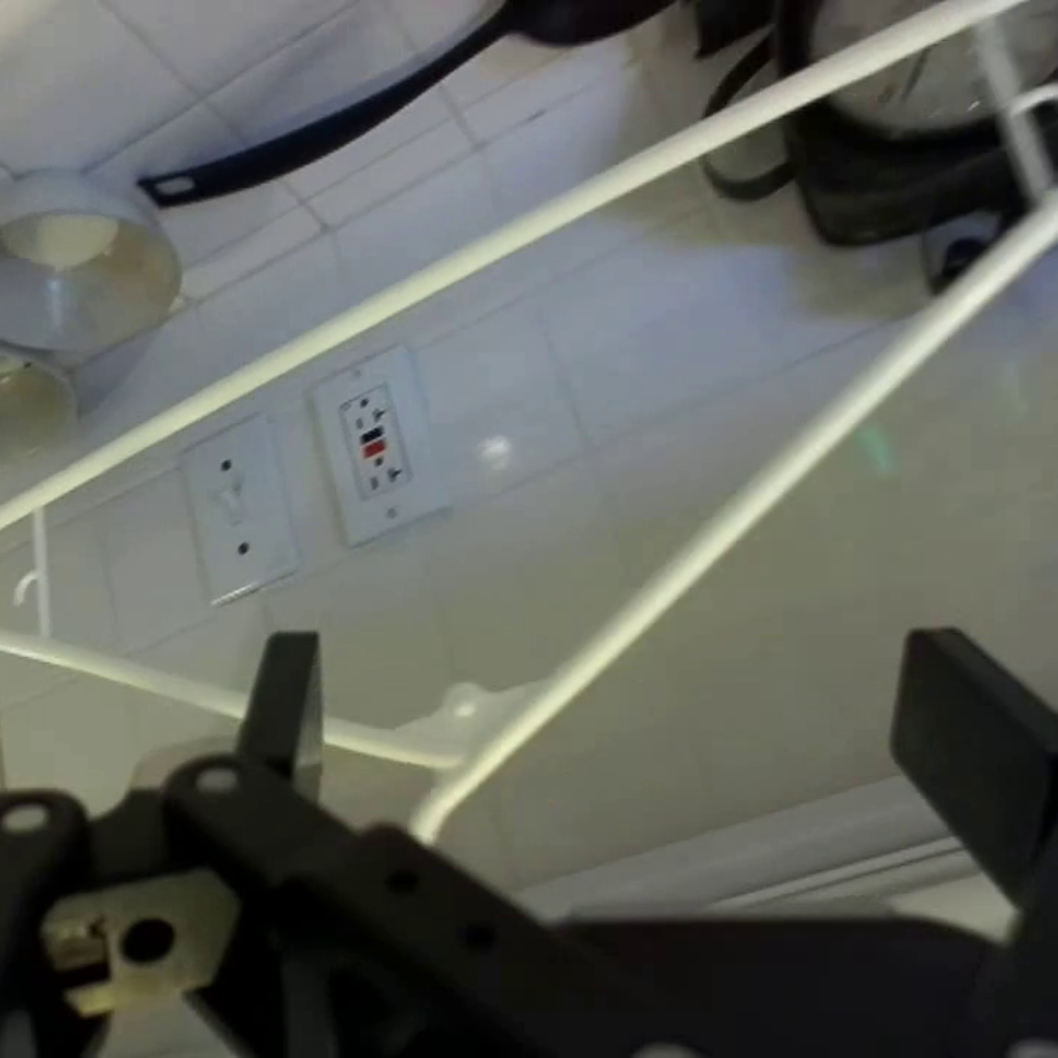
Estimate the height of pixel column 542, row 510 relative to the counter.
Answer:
Approx. 9.8 inches.
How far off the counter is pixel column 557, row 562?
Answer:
Approx. 11.0 inches.
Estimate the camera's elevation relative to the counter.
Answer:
Approx. 17.6 inches.
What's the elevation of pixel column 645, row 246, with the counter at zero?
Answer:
Approx. 4.9 inches.
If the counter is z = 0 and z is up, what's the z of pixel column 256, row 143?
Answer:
Approx. 0.0 inches.
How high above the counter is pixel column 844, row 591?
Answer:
Approx. 13.7 inches.
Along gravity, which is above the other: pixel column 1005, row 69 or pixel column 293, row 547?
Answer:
Pixel column 293, row 547.
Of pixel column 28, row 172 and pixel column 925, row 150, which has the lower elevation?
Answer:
Pixel column 28, row 172.
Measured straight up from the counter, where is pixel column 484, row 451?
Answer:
Approx. 7.9 inches.
